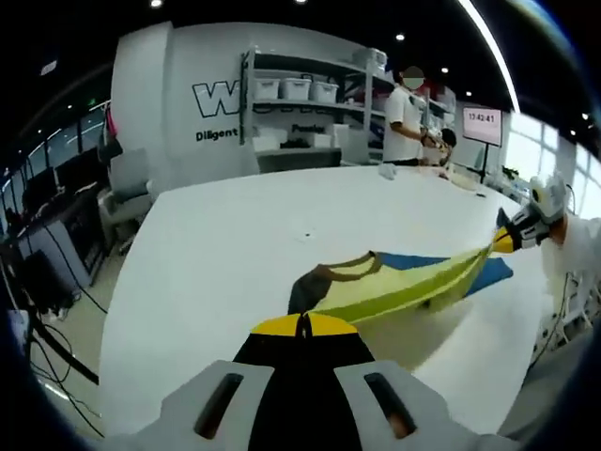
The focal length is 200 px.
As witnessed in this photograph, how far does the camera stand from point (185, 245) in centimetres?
41.7

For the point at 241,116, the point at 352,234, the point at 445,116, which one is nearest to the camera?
the point at 352,234

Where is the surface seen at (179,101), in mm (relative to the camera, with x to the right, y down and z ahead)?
(-1507, -1492, 1694)

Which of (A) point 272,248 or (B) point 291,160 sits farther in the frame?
(B) point 291,160

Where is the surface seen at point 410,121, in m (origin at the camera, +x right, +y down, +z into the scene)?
(0.851, -0.830, 1.279)

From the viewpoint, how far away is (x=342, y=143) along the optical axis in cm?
207.7

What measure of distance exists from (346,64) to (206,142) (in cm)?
198.4

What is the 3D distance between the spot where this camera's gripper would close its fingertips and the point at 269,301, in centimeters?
20.0

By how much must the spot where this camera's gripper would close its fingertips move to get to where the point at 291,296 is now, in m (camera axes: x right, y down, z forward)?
(-0.019, 0.065, 0.182)

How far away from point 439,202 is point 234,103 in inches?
96.07

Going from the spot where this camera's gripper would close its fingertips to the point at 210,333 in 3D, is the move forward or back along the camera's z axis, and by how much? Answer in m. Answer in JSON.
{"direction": "forward", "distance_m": 0.112}

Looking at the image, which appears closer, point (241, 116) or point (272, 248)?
point (272, 248)

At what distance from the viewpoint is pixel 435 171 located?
137.8cm

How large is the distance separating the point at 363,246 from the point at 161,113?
2.37m

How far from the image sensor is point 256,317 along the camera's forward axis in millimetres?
272

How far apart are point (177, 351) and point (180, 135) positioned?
2512 millimetres

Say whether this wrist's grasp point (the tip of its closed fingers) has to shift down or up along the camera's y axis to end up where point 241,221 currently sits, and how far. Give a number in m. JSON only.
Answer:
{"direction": "up", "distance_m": 0.061}

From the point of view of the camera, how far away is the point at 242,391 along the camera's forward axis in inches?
1.71

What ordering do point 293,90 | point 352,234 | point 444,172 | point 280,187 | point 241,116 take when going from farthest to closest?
point 241,116 > point 293,90 > point 444,172 > point 280,187 > point 352,234

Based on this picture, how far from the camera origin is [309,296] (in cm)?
30.4

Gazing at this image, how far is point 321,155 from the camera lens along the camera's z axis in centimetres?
270.6

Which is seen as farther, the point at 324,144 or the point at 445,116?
the point at 445,116

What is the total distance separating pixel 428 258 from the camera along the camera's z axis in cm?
39.7

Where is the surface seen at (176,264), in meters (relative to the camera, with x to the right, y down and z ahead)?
(-0.277, 0.085, 0.358)

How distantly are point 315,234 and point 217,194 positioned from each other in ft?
1.48

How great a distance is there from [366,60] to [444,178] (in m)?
2.03

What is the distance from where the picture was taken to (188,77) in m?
1.60
